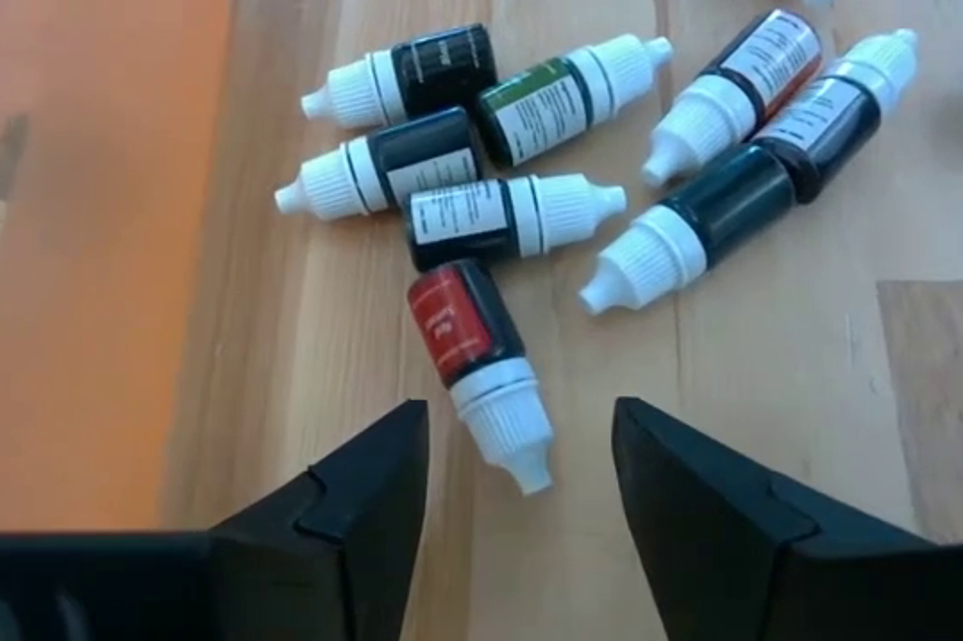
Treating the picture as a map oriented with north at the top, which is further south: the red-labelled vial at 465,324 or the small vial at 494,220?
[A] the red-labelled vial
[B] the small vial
A

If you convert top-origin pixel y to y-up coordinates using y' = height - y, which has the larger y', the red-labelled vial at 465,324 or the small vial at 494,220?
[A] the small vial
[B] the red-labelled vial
A

